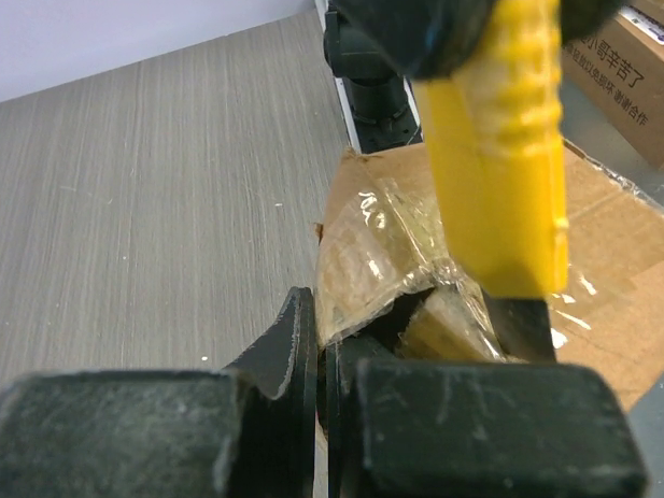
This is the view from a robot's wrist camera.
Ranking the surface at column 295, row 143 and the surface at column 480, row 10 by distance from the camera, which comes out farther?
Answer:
The surface at column 295, row 143.
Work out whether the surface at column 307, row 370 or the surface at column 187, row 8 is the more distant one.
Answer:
The surface at column 187, row 8.
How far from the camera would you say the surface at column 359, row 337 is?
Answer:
98 millimeters.
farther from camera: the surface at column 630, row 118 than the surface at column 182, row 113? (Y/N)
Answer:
N.
